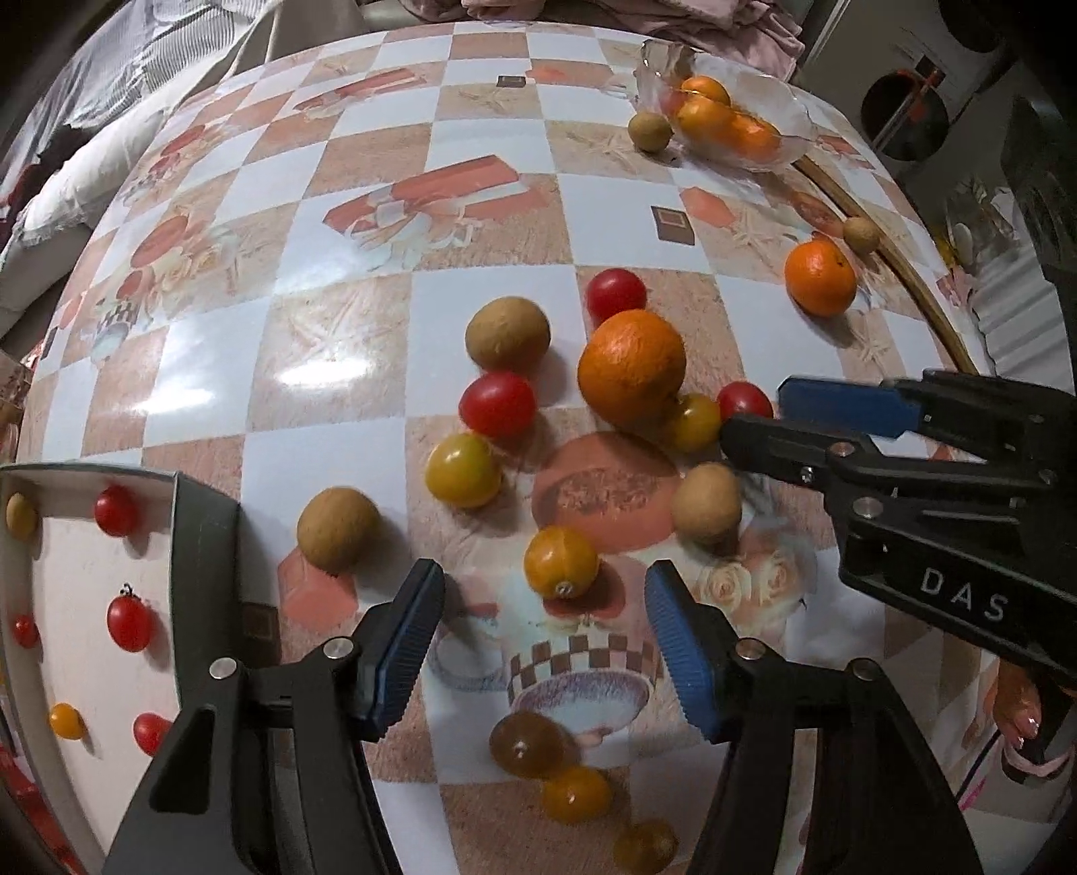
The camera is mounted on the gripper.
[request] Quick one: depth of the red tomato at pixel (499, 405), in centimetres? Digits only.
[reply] 12.0
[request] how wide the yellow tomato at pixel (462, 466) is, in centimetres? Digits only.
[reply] 2.1
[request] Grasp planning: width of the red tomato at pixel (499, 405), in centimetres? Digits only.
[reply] 2.2
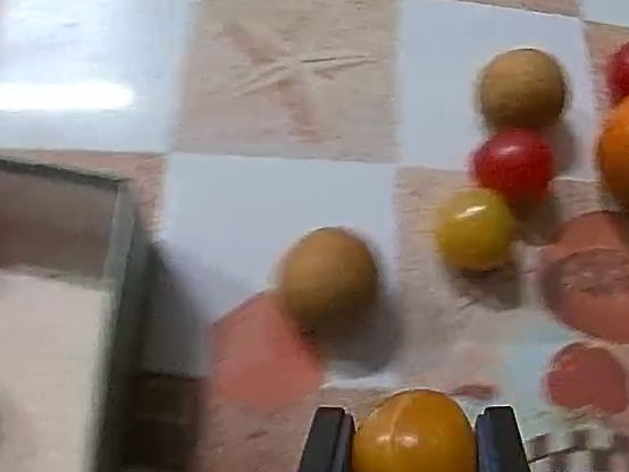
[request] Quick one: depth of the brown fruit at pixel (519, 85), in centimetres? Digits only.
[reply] 19.4
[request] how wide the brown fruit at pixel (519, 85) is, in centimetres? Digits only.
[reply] 2.6
